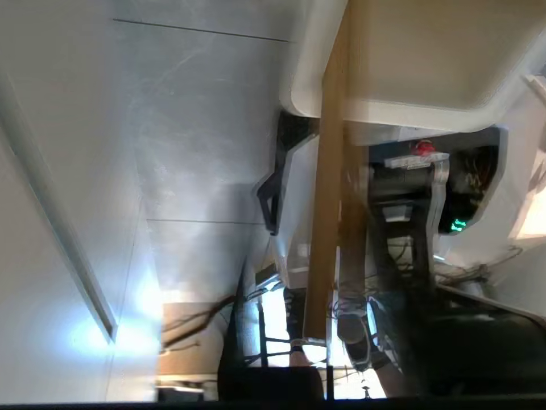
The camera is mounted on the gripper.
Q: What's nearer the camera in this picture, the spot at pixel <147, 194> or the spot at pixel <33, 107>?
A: The spot at pixel <33, 107>
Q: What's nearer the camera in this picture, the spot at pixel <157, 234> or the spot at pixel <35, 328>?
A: The spot at pixel <35, 328>
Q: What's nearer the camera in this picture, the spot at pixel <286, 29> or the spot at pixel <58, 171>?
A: The spot at pixel <58, 171>
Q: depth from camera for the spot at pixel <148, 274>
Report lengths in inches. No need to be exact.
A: 43 inches
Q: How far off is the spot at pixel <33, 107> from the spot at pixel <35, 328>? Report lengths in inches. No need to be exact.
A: 8 inches
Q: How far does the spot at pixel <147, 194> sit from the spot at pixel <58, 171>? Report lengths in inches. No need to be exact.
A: 26 inches
